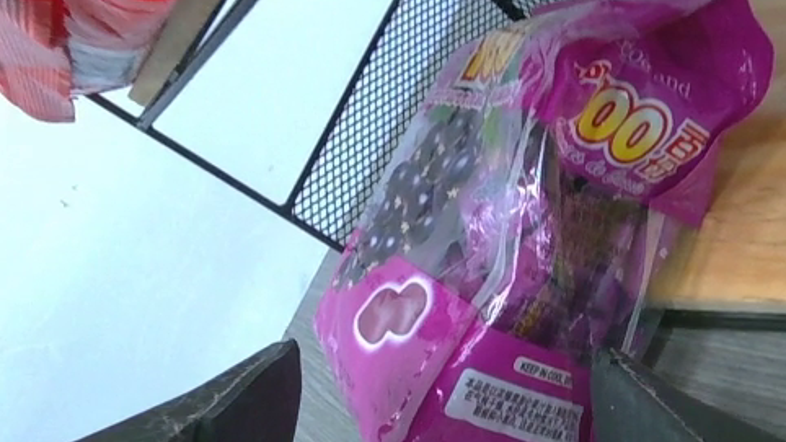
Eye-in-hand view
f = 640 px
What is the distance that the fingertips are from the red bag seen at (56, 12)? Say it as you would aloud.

Four inches

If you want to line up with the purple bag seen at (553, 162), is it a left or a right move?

Right

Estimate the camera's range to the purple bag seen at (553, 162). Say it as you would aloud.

Six inches

